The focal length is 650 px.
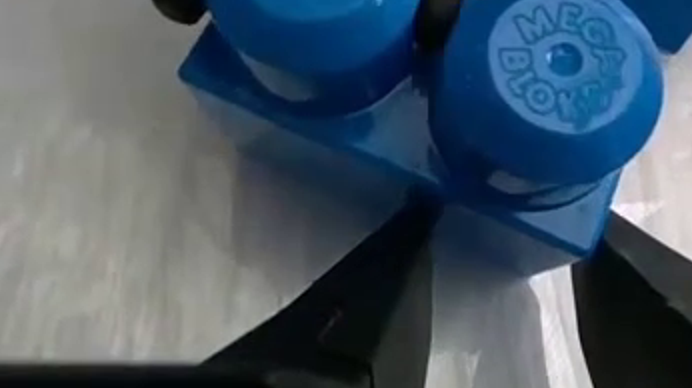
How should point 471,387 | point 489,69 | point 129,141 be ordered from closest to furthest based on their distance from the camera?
1. point 489,69
2. point 471,387
3. point 129,141

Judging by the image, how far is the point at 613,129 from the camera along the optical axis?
0.076 metres

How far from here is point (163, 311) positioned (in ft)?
0.403

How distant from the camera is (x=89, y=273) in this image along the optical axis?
0.125 meters

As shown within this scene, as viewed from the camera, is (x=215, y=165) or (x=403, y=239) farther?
(x=215, y=165)

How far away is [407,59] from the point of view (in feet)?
0.320

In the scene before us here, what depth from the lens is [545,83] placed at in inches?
3.11

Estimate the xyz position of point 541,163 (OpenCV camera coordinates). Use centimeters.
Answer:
(2.4, -0.4, 7.8)

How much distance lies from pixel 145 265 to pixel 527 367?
7.2 cm

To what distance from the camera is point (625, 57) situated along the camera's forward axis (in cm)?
7.9

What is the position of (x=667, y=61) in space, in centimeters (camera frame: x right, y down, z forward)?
(8.1, -3.3, 15.2)

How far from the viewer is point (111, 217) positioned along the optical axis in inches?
5.13

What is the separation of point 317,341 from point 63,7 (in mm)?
120

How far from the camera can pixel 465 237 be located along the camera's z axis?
0.110m

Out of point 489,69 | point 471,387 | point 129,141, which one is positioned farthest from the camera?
point 129,141

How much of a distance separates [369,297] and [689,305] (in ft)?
0.114

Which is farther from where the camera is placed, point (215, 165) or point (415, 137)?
point (215, 165)

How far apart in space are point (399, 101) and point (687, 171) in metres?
0.079

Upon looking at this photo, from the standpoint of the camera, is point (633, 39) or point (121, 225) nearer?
point (633, 39)

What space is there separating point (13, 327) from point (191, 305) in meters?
0.029

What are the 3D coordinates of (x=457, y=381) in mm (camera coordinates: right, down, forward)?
(20, 33, 118)

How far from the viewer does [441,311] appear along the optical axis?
0.403 ft

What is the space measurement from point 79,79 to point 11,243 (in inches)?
1.45
